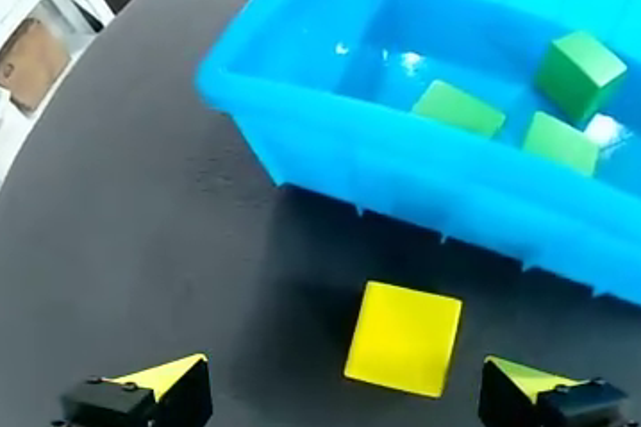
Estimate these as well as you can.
Centring the green cube at column 582, row 74 horizontally in the photo means moving it to the left.
If the green cube at column 582, row 74 were picked up and set down at the stray cube at column 443, row 102, it would have traveled across the image to the left.
The yellow cube at column 407, row 326, as compared with the green cube at column 582, row 74, is found further to the left in the image.
Along the image's vertical axis, the green cube at column 582, row 74 is displaced from the yellow cube at column 407, row 326 in this direction: up.
In image terms, the vertical direction the stray cube at column 443, row 102 must move to reach the yellow cube at column 407, row 326 is down.
